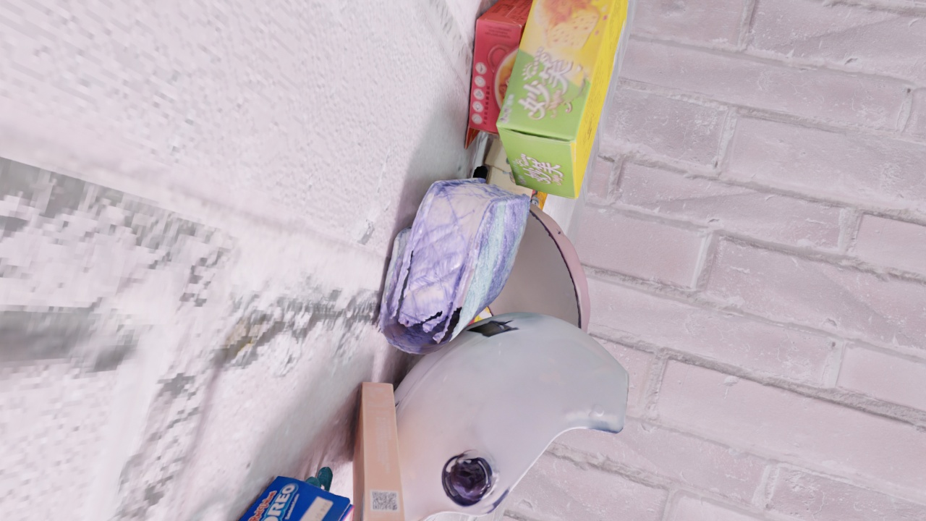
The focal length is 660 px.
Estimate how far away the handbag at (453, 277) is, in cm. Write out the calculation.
Opposite edges: (479, 178), (414, 354)
True span ≈ 16.5 cm
Span in the image = √((479 − 414)² + (354 − 178)²) = 188 px
Distance = focal length × true span ÷ span in the image = 660 × 16.5 ÷ 188 = 57.9 cm
